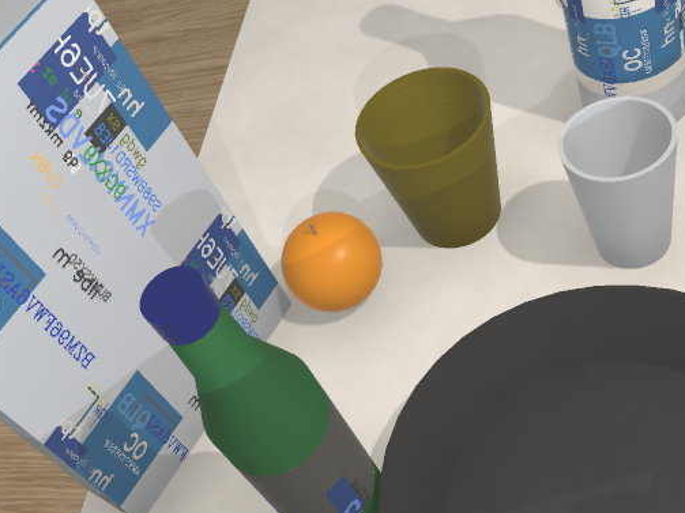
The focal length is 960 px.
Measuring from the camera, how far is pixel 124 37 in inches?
91.58

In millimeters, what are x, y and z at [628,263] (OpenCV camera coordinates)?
(180, 4, 605)

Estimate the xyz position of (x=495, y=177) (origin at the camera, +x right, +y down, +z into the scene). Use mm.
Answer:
(101, -52, 639)

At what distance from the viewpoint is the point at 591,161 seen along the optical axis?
59.7 centimetres

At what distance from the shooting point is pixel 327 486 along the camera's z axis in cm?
49.1

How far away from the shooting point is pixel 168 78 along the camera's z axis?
2.161 metres

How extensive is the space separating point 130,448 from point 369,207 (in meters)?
0.254

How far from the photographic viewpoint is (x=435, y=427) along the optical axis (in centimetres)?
55.8

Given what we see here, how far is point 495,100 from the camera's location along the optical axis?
2.439 ft

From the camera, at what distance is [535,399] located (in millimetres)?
572

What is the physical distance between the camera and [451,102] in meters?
0.650

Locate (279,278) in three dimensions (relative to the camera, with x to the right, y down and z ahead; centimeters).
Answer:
(-4.6, 1.6, 70.5)

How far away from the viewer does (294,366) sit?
460mm
